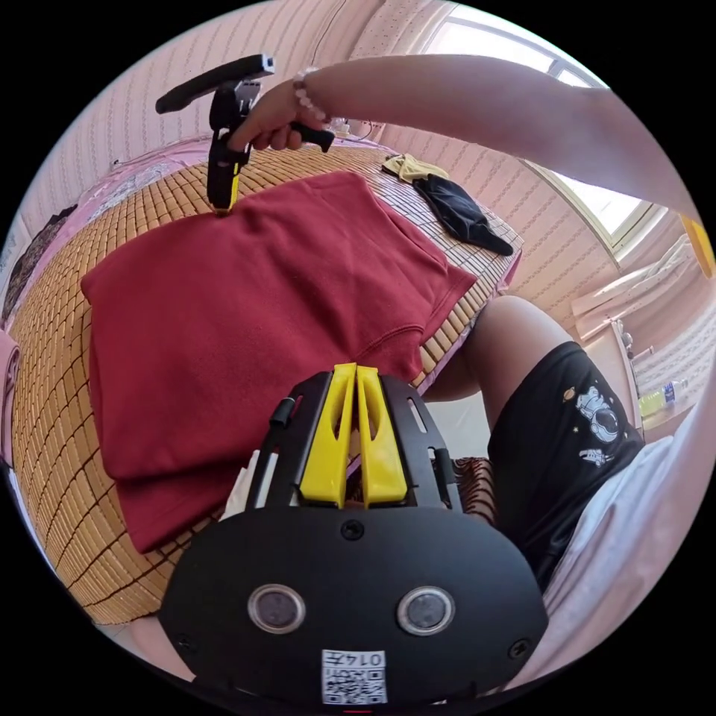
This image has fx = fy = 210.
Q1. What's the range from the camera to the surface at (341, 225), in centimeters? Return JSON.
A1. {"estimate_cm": 24.3}

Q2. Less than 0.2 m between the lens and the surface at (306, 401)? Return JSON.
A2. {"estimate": true}

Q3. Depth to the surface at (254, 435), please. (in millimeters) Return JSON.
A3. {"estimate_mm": 137}

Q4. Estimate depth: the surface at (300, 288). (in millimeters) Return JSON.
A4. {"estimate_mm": 192}

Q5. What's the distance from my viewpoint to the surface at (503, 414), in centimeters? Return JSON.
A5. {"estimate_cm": 24.8}

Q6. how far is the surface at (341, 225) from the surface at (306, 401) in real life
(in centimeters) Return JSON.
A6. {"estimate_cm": 25.1}

